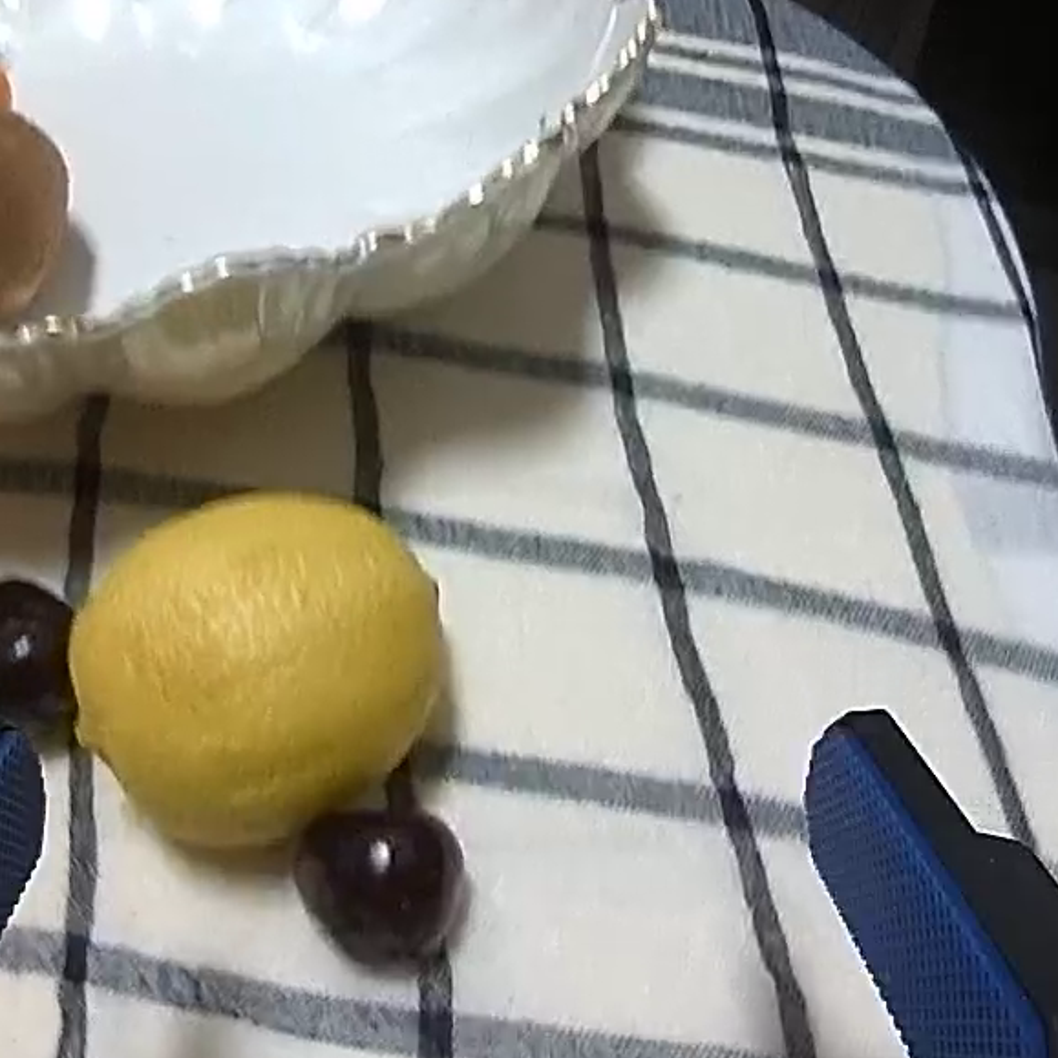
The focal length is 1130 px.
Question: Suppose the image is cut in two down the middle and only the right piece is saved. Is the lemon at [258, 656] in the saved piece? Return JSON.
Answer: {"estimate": "no"}

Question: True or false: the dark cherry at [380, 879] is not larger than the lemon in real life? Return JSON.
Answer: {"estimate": "true"}

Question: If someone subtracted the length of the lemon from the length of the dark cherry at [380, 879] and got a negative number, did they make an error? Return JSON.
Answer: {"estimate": "no"}

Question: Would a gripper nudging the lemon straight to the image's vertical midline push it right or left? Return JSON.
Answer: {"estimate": "right"}

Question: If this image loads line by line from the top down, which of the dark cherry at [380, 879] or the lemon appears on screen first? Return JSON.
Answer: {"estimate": "the lemon"}

